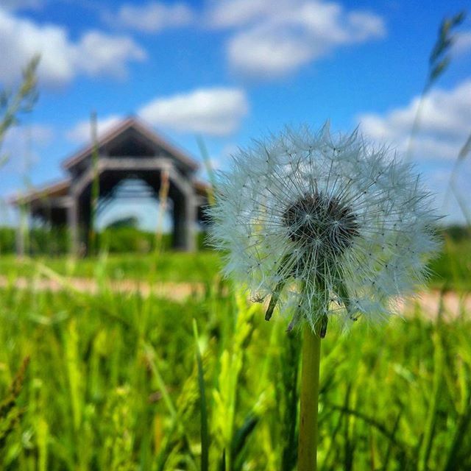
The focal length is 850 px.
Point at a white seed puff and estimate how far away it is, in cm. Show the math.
Position in the image: (322, 225)
Opposite edges: (216, 199), (433, 252)
Size in the image = sqrt((433 - 216)^2 + (252 - 199)^2) = 223 px
Real size ≈ 4.7 cm
Distance = focal length * real size / size in the image = 850 * 4.7 / 223 = 17.9 cm
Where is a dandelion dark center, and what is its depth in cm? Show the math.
Position in the image: (321, 223)
Opposite edges: (285, 210), (358, 235)
Size in the image = sqrt((358 - 285)^2 + (235 - 210)^2) = 77 px
Real size ≈ 1.6 cm
Distance = focal length * real size / size in the image = 850 * 1.6 / 77 = 17.7 cm
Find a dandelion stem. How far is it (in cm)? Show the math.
Position in the image: (309, 400)
Opposite edges: (307, 322), (307, 469)
Size in the image = 469 - 322 = 147 px
Real size ≈ 2.6 cm
Distance = focal length * real size / size in the image = 850 * 2.6 / 147 = 15.0 cm
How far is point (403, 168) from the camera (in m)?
0.185
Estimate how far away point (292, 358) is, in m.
0.200
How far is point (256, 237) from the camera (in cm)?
18.6
